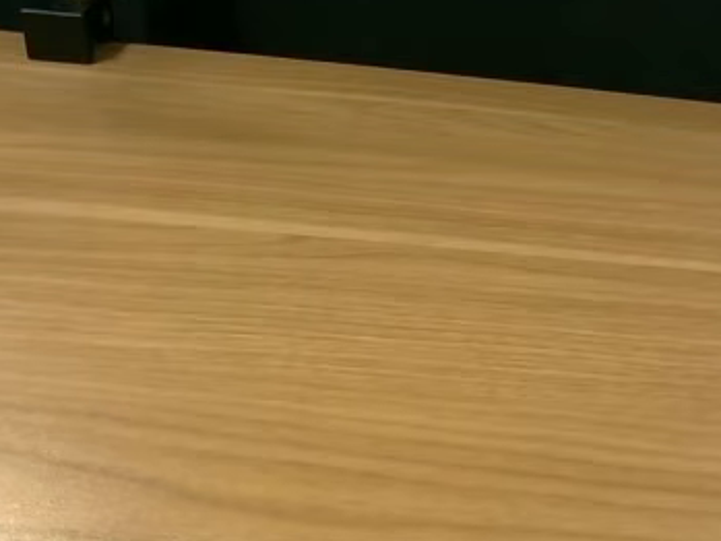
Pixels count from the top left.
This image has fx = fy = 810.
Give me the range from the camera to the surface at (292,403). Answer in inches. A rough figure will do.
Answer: 12 inches
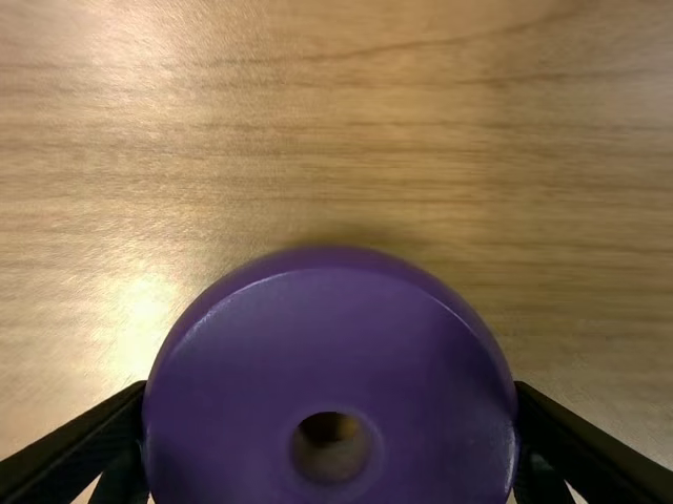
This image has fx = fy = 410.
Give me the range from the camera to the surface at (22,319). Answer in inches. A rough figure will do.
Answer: 4 inches
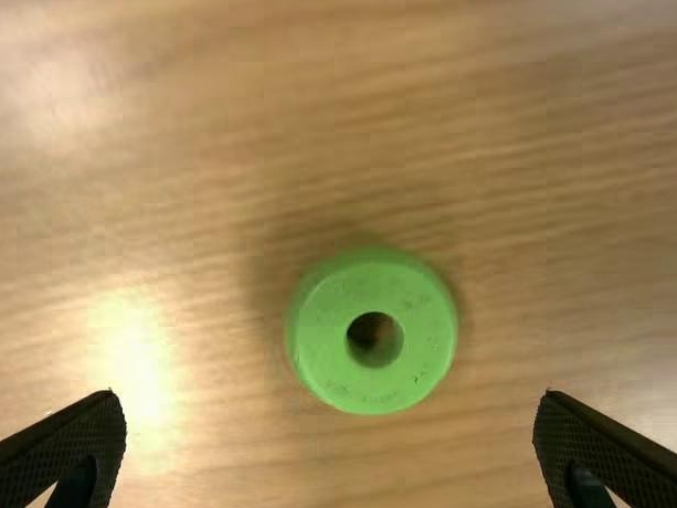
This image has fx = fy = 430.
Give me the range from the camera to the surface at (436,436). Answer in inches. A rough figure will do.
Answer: 6 inches
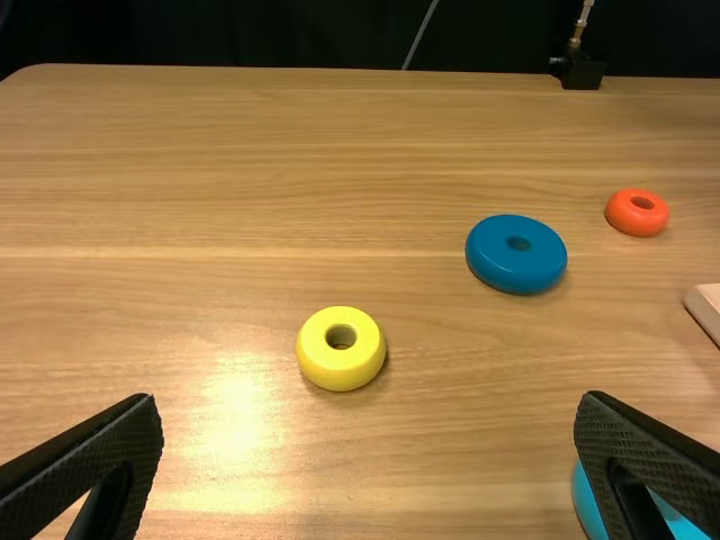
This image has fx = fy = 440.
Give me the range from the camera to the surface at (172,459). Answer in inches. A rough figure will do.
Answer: 8 inches
